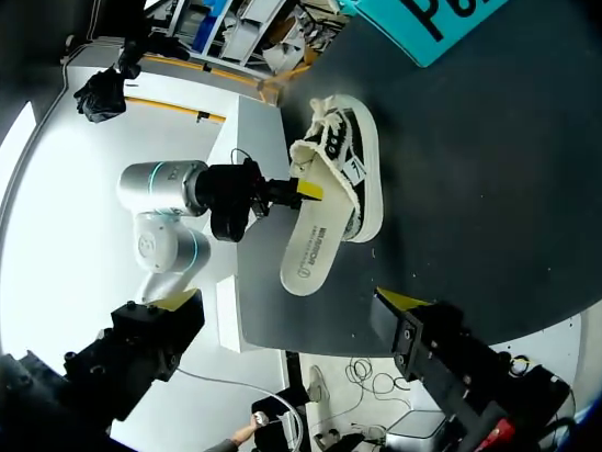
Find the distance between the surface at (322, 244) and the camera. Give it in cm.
~30.3 cm.
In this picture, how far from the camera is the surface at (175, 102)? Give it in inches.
~63.4 in.
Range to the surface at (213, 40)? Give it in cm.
~172.8 cm.
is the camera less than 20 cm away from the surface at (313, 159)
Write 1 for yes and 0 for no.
0
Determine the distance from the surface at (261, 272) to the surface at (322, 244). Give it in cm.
~37.3 cm.
